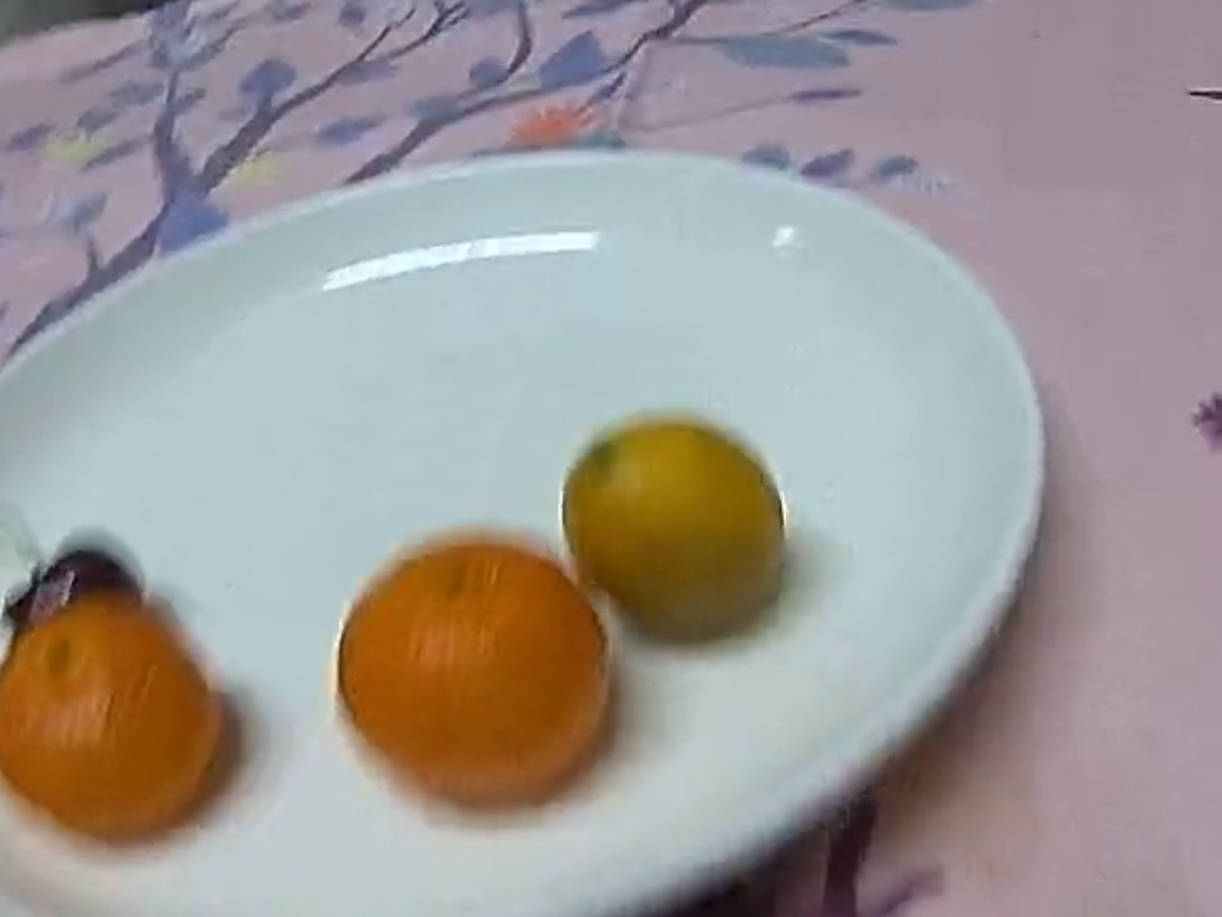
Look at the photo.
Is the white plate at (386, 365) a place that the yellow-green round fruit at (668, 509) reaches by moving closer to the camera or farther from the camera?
farther
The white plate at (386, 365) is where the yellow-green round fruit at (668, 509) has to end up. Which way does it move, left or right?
left
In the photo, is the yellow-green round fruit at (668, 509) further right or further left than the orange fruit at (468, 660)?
right
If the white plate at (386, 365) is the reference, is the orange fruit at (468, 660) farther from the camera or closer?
closer
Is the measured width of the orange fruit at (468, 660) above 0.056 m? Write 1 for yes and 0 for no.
0
